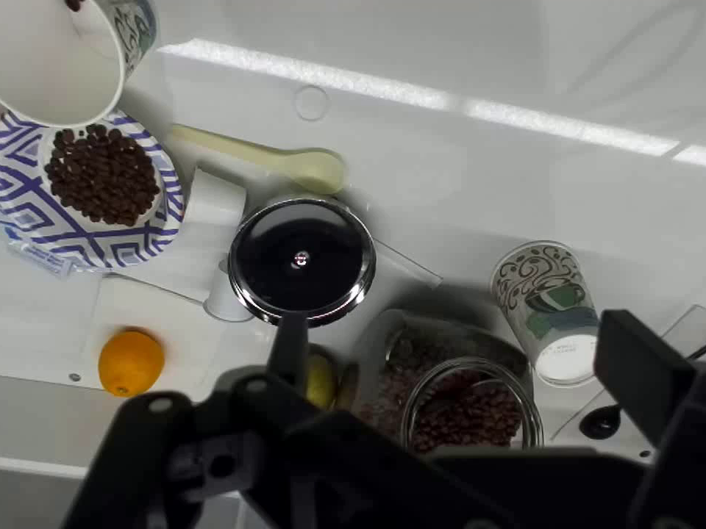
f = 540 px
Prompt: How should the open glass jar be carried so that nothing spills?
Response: Keep it upright and hold it firmly around its sides.

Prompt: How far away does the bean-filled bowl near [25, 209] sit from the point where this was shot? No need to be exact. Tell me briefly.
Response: About 45 centimetres from the camera.

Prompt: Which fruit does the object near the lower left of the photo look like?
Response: It looks like an orange.

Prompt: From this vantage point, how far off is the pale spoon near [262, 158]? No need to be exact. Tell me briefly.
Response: Approximately 45 centimetres.

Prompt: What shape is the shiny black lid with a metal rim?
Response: It is round.

